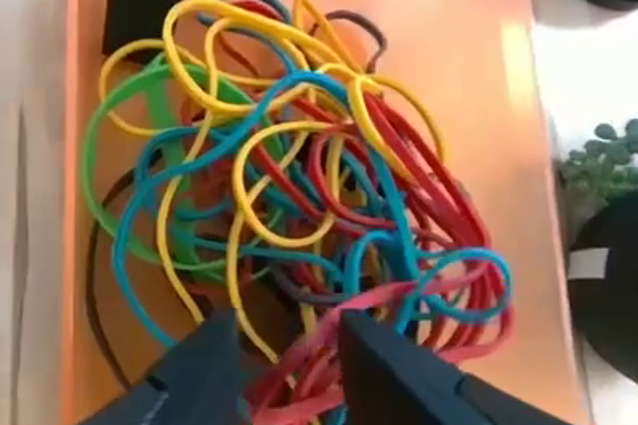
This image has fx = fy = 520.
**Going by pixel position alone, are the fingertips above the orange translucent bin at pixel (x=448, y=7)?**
no

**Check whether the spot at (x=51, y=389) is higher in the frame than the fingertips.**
no

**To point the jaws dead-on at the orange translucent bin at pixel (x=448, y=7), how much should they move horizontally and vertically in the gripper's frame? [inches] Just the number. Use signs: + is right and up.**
(2.8, 2.9)

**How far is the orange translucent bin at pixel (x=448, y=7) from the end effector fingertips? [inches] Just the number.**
7.0

